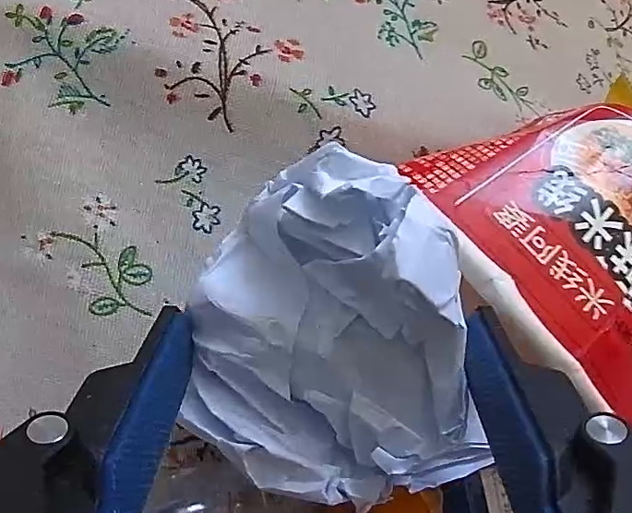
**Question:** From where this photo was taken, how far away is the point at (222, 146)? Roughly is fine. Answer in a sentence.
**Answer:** The point at (222, 146) has a depth from the camera of 168 mm.

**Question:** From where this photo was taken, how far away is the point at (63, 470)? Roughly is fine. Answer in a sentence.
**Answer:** The point at (63, 470) has a depth from the camera of 73 mm.

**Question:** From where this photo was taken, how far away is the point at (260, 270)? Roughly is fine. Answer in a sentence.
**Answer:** The point at (260, 270) has a depth from the camera of 114 mm.

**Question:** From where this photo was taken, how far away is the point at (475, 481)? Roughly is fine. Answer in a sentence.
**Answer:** The point at (475, 481) has a depth from the camera of 160 mm.

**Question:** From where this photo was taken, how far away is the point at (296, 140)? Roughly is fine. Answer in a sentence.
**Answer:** The point at (296, 140) has a depth from the camera of 174 mm.

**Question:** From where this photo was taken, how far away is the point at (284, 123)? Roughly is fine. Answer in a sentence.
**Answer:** The point at (284, 123) has a depth from the camera of 173 mm.

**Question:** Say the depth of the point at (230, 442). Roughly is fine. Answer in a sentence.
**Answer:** As far as I can tell, the point at (230, 442) is 114 mm from the camera.

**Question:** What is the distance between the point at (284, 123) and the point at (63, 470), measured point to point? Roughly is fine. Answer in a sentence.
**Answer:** The distance of the point at (284, 123) from the point at (63, 470) is about 127 mm.

